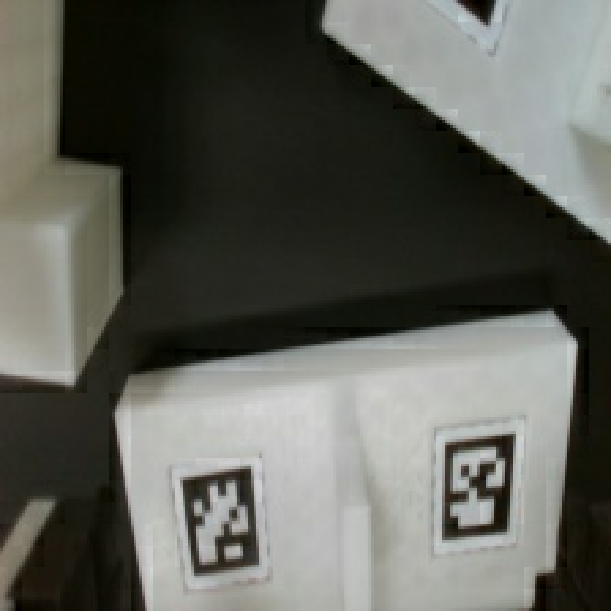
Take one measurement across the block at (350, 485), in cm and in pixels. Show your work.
Physical span ≈ 12.5 cm
Edges: (132, 516), (567, 456)
Span in pixels = √((567 - 132)² + (516 - 456)²) = 439 px
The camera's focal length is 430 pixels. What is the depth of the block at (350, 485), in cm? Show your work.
Distance = focal length × physical span / span in pixels = 430 × 12.5 / 439 = 12.2 cm
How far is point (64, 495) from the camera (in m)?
0.136
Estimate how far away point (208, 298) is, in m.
0.124
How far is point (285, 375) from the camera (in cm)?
12.1
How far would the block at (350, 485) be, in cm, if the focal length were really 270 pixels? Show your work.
Distance = focal length × physical span / span in pixels = 270 × 12.5 / 439 = 7.7 cm
